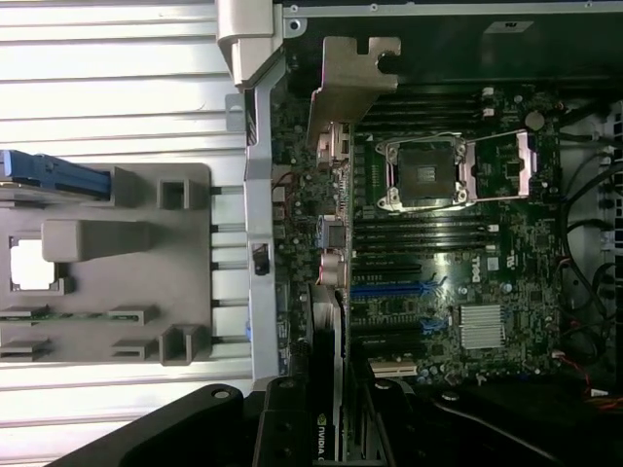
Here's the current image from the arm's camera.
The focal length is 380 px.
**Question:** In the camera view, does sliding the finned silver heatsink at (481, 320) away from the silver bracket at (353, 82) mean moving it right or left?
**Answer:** Right

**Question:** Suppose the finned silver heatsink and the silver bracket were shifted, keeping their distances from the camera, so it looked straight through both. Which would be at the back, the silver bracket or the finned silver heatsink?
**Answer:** The finned silver heatsink

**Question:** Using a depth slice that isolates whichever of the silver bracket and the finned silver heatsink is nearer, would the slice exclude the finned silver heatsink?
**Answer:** Yes

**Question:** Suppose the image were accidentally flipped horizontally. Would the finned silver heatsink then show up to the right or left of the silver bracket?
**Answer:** Left

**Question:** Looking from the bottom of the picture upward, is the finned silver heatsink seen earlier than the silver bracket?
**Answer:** Yes

